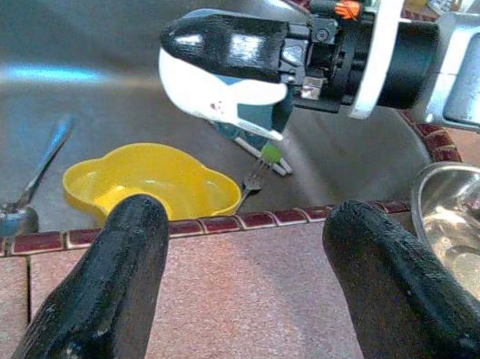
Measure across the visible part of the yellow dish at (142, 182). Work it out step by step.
Actual size ≈ 14.1 cm
Edge pixels: (64, 187), (230, 177)
Apparent size = √((230 − 64)² + (187 − 177)²) = 166 px
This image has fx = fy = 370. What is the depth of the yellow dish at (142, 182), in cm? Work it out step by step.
Distance = focal length × actual size ÷ apparent size = 370 × 14.1 ÷ 166 = 31.4 cm
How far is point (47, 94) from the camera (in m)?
0.40
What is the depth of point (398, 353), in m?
0.07
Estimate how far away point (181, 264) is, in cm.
15.5
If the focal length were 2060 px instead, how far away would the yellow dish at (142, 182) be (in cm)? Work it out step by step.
Distance = focal length × actual size ÷ apparent size = 2060 × 14.1 ÷ 166 = 175.0 cm
